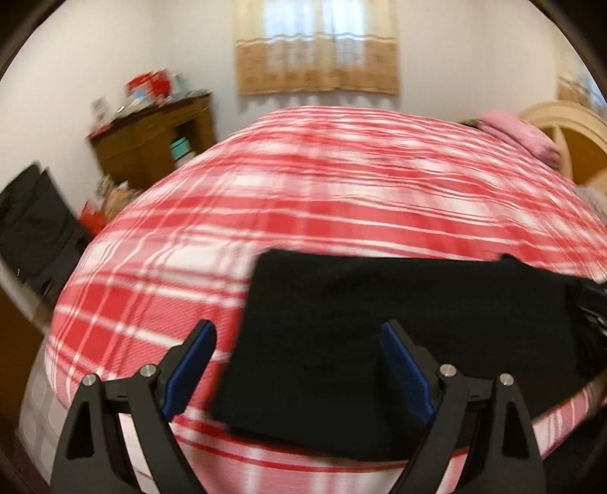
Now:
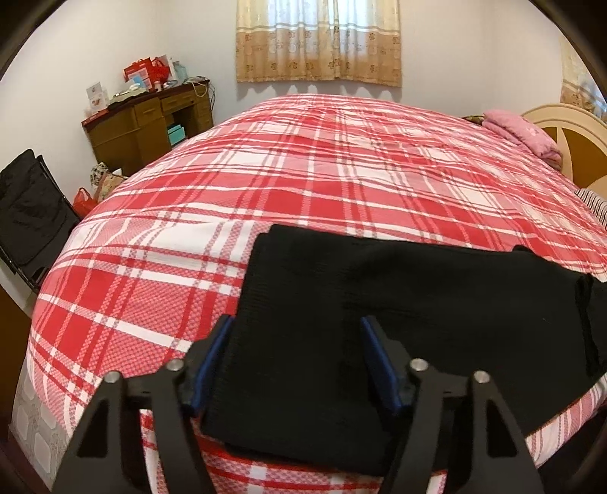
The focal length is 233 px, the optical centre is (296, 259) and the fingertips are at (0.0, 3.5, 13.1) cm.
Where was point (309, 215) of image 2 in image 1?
[306, 235]
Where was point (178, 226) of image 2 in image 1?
[187, 248]
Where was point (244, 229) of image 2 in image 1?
[247, 250]
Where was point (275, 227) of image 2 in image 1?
[272, 250]
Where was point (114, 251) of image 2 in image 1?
[131, 270]
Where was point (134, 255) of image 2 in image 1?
[150, 273]
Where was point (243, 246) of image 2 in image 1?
[246, 264]
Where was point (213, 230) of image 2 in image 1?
[218, 251]
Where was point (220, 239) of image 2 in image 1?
[225, 259]
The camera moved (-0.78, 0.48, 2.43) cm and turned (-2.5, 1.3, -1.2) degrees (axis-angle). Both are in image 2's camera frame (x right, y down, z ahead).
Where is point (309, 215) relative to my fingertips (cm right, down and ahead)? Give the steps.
Match in image 1: (306, 235)
Lens distortion: small
Corrected for the turn = (306, 235) rotated by (2.5, -1.3, 1.2) degrees = (301, 225)
Shift in y = 225 − 215 = 10 px
Pixels from centre = 225 − 259 = -34 px
Depth = (focal length × move down − pixels from centre × move ahead) / shift = (233 × 0.48 − (-34) × 2.43) / 10 = (111.84 − (-82.62)) / 10 = 194.46 / 10 = 19.4 cm
Right of the camera = (x − centre x) × depth / focal length = (309 − 296) × 19.4 / 233 = 1.1 cm
Down from the camera = (y − centre y) × depth / focal length = (215 − 259) × 19.4 / 233 = -3.7 cm
Offset = (right, down, depth) − fingertips = (1.1, -3.7, 19.4) − (0.0, 3.5, 13.1) = (1.1, -7.2, 6.3) cm
Between the fingers? no
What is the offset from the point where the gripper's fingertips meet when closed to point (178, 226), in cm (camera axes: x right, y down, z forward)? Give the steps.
Match in image 1: (187, 248)
Lens distortion: too large to triangulate
Estimated depth ≈ 16.6 cm
Right of the camera ≈ -9.3 cm
Down from the camera ≈ -2.6 cm
Offset = (right, down, depth) − fingertips = (-9.3, -2.6, 16.6) − (0.0, 3.5, 13.1) = (-9.3, -6.1, 3.5) cm
Between the fingers? no
